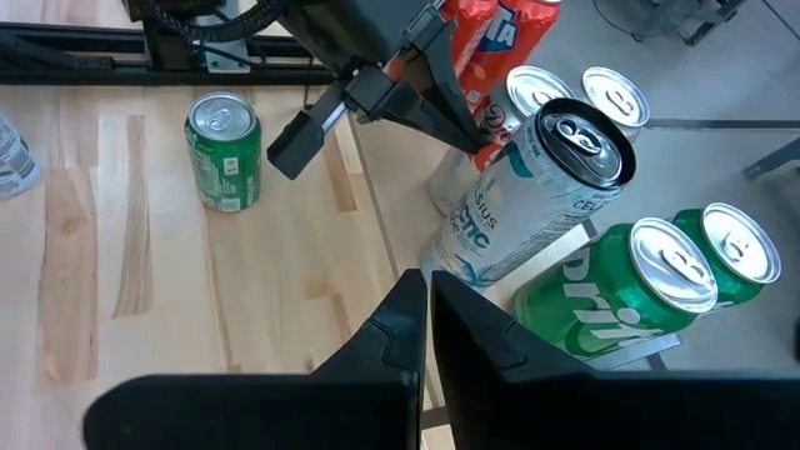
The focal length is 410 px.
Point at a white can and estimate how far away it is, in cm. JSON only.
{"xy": [20, 169], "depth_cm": 36.8}
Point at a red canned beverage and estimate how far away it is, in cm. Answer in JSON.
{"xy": [523, 20], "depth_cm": 32.9}
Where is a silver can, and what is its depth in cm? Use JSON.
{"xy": [565, 168], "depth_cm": 17.8}
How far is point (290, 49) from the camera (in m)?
0.556
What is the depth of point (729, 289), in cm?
23.6
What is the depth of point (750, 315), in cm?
174.7
